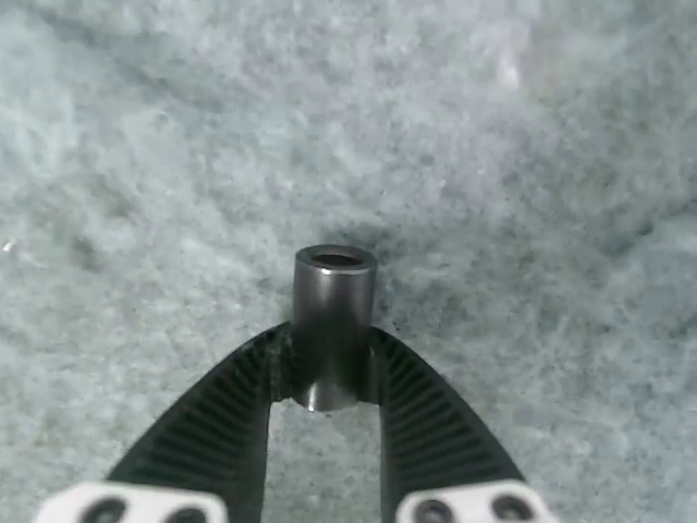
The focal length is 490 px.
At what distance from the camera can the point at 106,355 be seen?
12.6 cm

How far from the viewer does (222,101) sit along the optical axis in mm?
111

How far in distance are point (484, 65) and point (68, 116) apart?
0.095 metres

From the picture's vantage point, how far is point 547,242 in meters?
0.124

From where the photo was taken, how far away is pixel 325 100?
0.112m

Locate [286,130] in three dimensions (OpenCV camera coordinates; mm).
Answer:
(-17, -31, 114)

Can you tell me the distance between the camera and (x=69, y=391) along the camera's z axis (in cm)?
12.8

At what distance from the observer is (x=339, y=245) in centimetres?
11.8

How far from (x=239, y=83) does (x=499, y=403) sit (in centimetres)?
10.5

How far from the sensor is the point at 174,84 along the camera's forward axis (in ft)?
0.361

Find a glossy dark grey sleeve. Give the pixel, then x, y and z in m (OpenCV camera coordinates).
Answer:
(333, 317), at (-0.006, 0.012, 0.106)

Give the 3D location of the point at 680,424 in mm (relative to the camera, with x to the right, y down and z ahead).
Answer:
(91, 46, 139)

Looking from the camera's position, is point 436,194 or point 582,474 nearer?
point 436,194

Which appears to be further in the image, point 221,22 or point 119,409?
point 119,409

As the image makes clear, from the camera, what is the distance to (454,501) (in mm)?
74

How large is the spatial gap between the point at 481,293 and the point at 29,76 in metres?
0.117

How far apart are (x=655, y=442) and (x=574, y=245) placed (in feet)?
0.214
